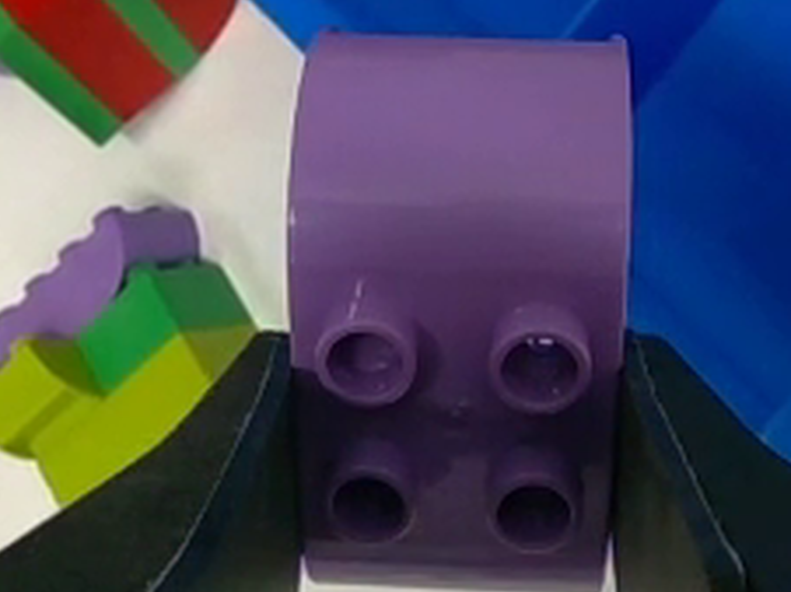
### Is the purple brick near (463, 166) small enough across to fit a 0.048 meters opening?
Yes.

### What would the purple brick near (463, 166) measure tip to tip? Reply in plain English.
I'd put the purple brick near (463, 166) at 0.054 meters.

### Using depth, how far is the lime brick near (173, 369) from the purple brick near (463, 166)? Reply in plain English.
Roughly 0.244 meters in a straight line.

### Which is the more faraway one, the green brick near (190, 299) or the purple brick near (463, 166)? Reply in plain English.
The green brick lies farther out.

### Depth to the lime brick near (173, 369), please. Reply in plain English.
Maybe 0.353 meters.

